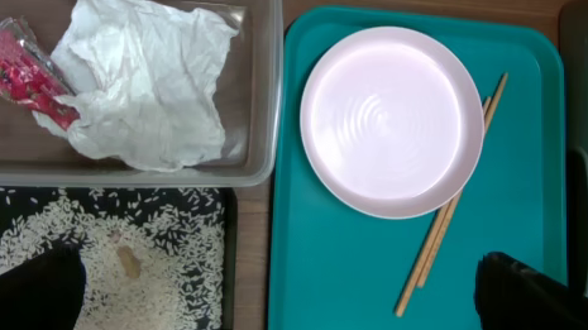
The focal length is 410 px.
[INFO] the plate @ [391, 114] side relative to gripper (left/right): right
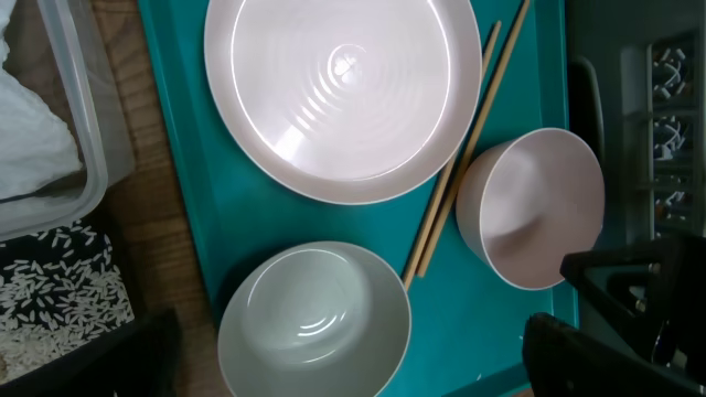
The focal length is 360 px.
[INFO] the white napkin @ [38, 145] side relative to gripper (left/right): left
